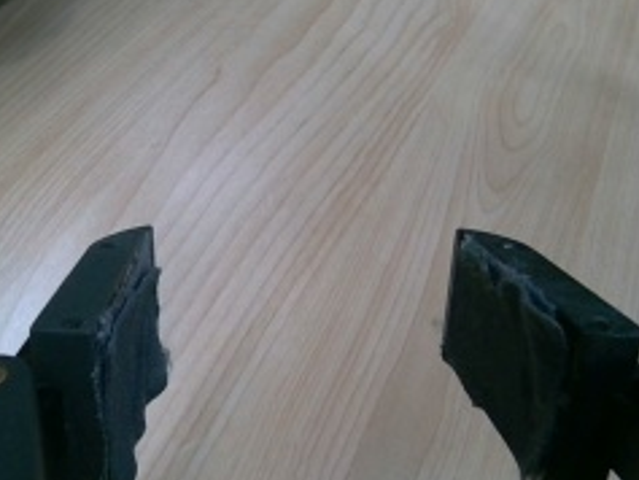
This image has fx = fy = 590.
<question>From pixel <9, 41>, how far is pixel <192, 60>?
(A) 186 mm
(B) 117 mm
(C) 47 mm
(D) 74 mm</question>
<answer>D</answer>
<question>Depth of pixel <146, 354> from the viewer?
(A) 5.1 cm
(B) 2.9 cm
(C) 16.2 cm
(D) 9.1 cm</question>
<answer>D</answer>
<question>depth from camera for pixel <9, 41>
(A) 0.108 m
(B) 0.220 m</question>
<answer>B</answer>
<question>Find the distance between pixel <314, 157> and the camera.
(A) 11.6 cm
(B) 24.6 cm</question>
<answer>B</answer>
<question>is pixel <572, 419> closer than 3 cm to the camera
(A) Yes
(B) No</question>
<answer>B</answer>
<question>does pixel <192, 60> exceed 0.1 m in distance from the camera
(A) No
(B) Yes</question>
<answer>B</answer>
